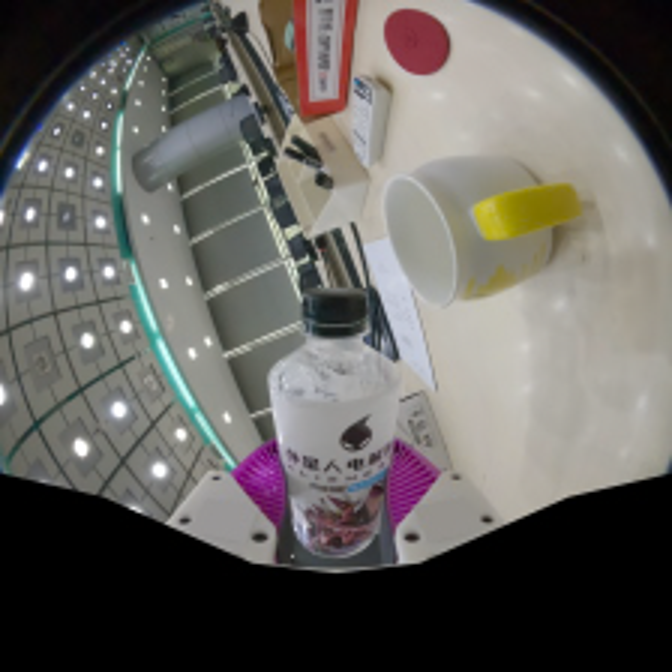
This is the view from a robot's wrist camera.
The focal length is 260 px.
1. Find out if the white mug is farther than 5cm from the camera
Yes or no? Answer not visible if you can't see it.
Yes.
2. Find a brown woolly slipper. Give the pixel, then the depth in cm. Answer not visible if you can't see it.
not visible
